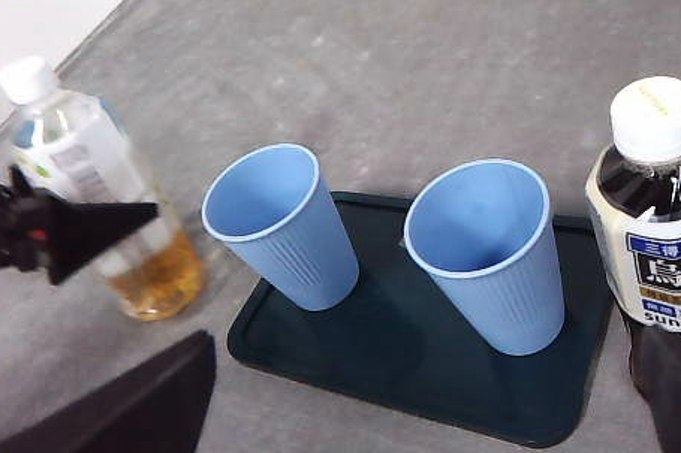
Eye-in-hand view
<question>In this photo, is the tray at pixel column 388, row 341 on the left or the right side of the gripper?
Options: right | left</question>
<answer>left</answer>
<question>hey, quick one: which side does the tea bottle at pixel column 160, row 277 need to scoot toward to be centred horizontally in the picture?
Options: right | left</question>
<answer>right</answer>
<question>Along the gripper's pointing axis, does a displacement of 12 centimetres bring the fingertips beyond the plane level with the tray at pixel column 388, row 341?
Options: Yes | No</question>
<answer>No</answer>
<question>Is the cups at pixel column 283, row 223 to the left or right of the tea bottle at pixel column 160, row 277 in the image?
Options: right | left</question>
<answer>right</answer>
